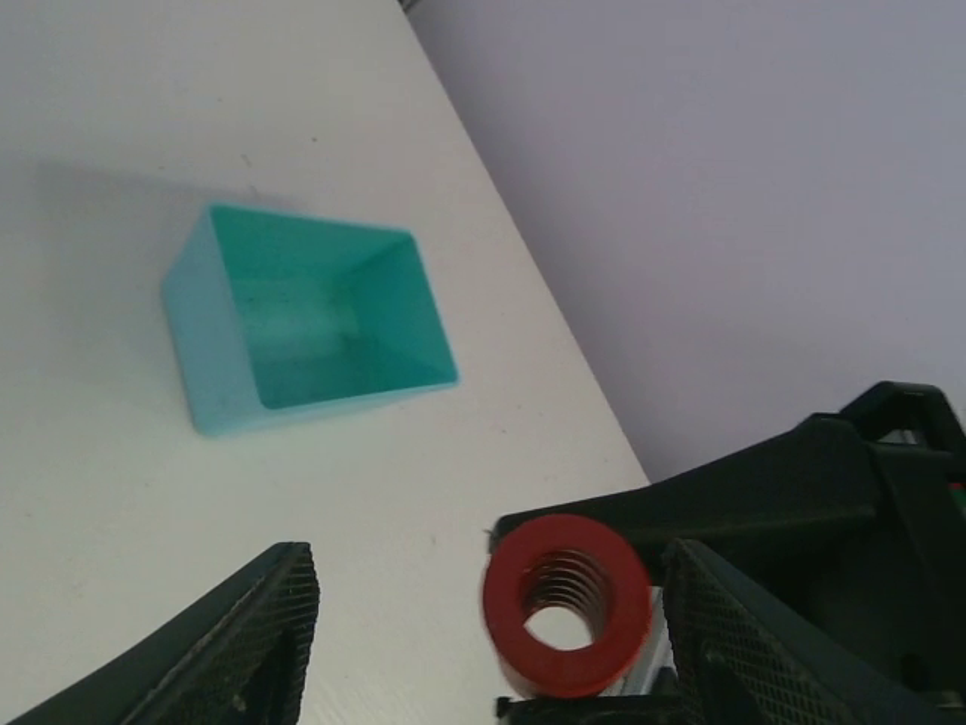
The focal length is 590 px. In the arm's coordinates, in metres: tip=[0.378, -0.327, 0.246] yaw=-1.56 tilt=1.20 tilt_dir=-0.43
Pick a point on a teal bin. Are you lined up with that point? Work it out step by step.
Teal bin: at (299, 316)
Spot straight below the gripper: (40, 675)
Gap right in the picture ≈ 0.074 m
Gap up in the picture ≈ 0.211 m
Picture right, in the arm's axes = (cos(yaw), sin(yaw)) = (cos(-1.56), sin(-1.56)) = (0.011, -1.000)
Picture up, in the arm's axes = (-sin(yaw), cos(yaw)) = (1.000, 0.011)
Move = gap right · picture right + gap up · picture up = 0.074 · (0.011, -1.000) + 0.211 · (1.000, 0.011) = (0.212, -0.072) m
Goal = tip + move = (0.378, -0.327) + (0.212, -0.072) = (0.590, -0.399) m
Distance to move = √(0.212² + (-0.072)²) = 0.224 m
Lined up (within 0.02 m)? 0.224 ≥ 0.02, so no
